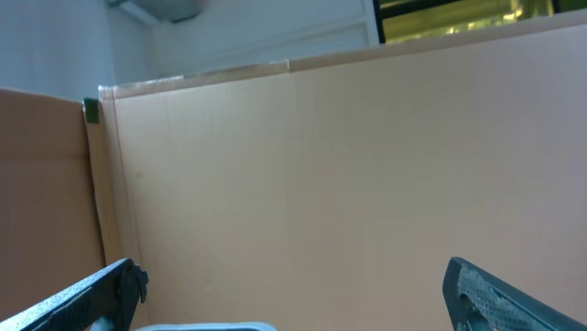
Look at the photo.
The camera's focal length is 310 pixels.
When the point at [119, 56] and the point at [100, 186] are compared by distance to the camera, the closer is the point at [100, 186].
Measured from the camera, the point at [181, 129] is 80.8 cm away.
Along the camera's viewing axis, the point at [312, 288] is 77.6 cm out.
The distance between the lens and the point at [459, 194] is 72.1 cm.
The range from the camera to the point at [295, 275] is 78.1 cm.
